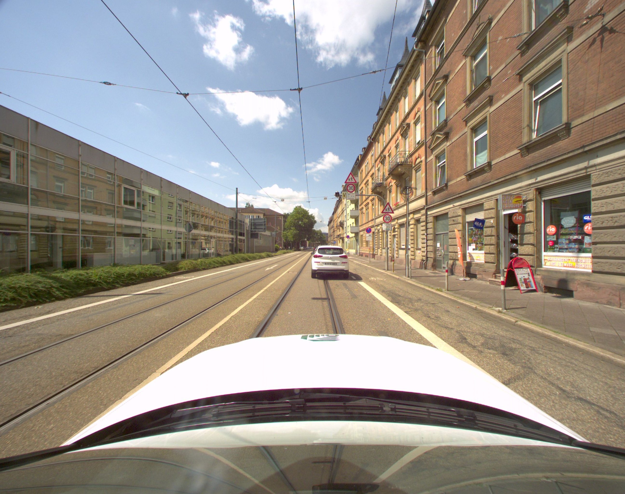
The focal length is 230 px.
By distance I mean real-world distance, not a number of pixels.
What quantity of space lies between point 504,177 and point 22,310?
15235 millimetres

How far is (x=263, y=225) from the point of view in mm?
43697

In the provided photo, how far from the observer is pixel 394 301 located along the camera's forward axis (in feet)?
22.2

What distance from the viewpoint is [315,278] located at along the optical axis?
37.1 feet

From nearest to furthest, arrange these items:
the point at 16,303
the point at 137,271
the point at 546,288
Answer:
the point at 16,303
the point at 546,288
the point at 137,271

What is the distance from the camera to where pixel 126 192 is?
16.8 metres

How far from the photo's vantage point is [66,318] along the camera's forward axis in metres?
5.06

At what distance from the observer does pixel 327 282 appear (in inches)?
407

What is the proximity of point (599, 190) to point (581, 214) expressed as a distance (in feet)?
2.89

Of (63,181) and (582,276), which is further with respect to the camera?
(63,181)

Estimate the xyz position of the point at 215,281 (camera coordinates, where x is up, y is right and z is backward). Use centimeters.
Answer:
(-159, -456, -1054)

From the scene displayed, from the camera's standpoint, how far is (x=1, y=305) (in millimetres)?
5702

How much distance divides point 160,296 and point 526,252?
12006mm

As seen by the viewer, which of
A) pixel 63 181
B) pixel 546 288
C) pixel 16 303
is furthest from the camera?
pixel 63 181

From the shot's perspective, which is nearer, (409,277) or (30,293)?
(30,293)

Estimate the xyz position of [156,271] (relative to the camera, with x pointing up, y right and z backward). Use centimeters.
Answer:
(-124, -791, -1152)

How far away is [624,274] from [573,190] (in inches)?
101

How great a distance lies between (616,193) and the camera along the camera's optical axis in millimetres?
5517

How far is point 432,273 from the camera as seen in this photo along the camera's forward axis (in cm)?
1294

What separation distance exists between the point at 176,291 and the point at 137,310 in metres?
2.59

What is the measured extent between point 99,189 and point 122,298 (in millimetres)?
10913

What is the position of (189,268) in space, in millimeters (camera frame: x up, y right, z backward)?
(-1368, -7827, -14327)
